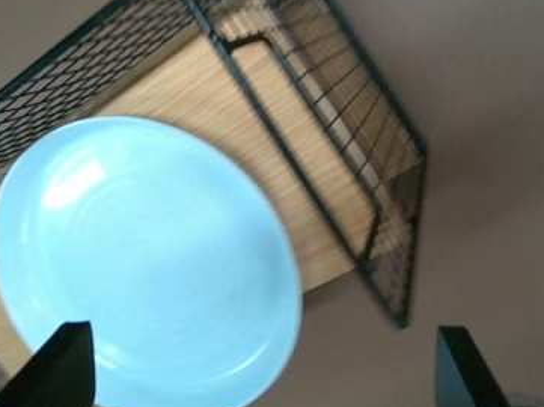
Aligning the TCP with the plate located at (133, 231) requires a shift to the left.
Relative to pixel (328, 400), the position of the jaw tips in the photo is higher.
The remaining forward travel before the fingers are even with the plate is 15.0 cm.
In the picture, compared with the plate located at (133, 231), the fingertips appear lower.
